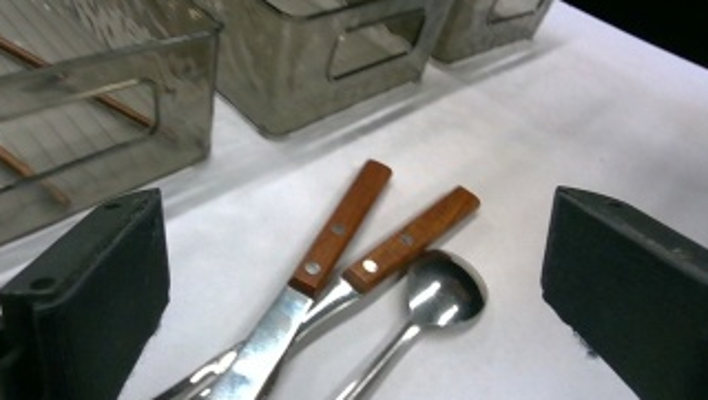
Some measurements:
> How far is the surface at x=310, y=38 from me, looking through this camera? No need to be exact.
23 centimeters.
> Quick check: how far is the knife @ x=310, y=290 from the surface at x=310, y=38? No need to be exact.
12 centimeters.
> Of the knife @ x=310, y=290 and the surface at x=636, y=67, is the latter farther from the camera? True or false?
True.
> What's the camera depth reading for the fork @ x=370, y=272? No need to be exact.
21 centimeters.
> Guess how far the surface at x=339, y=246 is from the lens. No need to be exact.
22 centimeters.
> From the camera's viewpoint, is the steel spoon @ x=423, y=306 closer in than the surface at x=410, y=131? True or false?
True.
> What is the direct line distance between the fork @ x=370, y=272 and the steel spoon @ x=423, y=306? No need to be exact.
3 centimeters.
